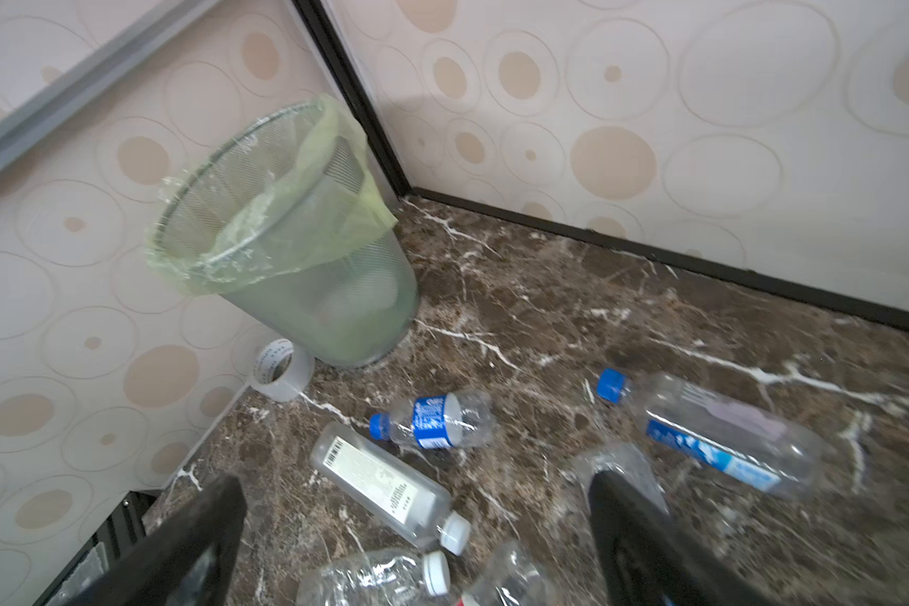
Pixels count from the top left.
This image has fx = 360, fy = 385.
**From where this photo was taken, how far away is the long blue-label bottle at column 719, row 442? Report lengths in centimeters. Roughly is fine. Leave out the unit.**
30

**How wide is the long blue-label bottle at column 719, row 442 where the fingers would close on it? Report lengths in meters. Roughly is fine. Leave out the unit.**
0.06

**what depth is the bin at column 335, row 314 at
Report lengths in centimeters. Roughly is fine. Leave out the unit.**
46

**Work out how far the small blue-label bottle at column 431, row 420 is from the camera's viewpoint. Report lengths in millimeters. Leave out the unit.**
408

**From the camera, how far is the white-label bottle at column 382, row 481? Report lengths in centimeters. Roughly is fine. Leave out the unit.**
39

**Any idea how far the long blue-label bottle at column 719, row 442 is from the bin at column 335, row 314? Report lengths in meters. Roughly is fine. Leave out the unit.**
0.41

